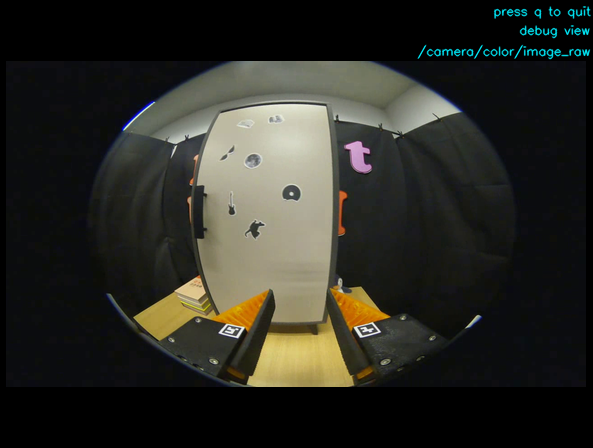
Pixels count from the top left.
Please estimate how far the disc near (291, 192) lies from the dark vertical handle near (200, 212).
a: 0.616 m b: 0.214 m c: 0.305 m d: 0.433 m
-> b
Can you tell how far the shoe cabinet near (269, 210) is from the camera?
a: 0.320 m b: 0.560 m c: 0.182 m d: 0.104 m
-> a
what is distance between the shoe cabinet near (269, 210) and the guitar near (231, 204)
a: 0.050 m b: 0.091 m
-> b
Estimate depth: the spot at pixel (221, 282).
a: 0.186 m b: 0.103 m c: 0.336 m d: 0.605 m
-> c
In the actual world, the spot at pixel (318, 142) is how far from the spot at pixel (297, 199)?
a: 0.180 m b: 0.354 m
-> a
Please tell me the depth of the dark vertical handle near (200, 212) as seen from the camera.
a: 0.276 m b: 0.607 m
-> a
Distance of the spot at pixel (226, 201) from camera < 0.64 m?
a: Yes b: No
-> a
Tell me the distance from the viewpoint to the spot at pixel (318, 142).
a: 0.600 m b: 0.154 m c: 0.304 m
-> c
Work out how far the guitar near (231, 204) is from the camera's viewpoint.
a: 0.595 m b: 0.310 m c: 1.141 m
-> b
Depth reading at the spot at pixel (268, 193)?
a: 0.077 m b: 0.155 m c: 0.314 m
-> c
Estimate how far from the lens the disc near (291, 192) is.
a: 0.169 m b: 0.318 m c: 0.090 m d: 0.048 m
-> b
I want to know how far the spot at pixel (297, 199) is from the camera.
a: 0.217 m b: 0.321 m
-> b
